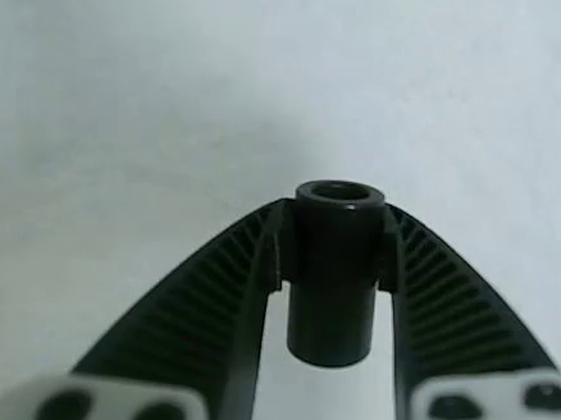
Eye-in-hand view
width (the black sleeve @ x=333, y=272):
2.0 cm
est. length of the black sleeve @ x=333, y=272:
4.1 cm
